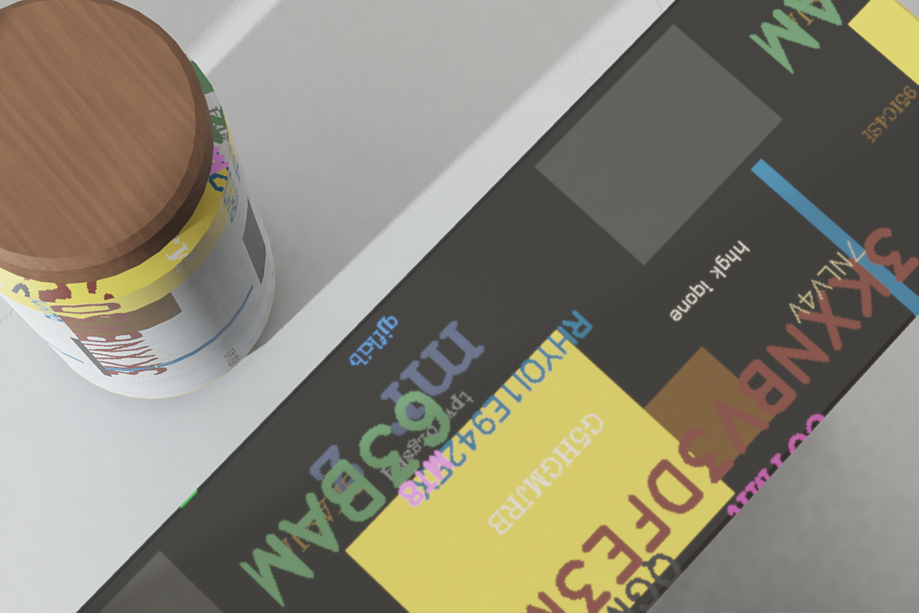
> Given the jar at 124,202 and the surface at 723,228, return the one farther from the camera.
the jar at 124,202
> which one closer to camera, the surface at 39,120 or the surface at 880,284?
the surface at 880,284
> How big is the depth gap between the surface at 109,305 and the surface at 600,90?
about 0.097 metres
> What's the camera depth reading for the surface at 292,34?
about 0.535 metres
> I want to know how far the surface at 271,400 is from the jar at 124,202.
about 0.137 metres
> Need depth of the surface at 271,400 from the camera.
about 0.513 metres
